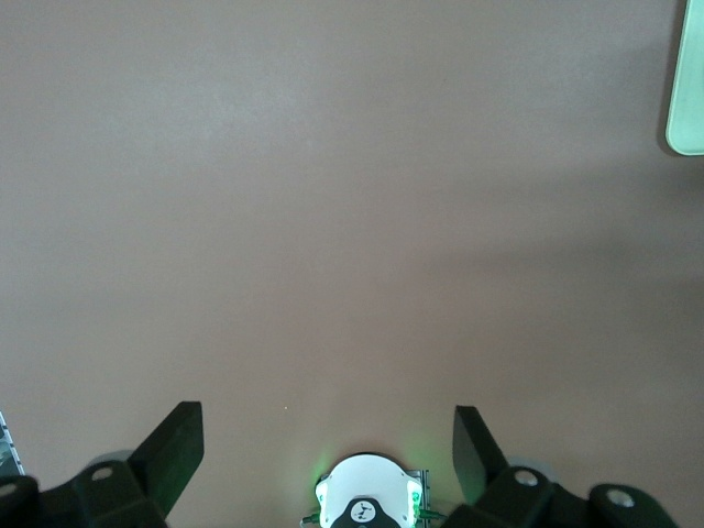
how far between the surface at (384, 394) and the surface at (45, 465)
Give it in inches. Close to 25.5 in.
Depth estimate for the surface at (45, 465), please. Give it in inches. The depth is 30.9 in.
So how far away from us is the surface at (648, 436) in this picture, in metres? 0.697 m or so.
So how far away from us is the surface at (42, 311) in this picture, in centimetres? Estimated at 69.4 cm.
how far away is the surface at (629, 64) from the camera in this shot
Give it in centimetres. It's 54.3 cm away.
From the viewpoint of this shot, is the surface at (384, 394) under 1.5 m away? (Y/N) Y
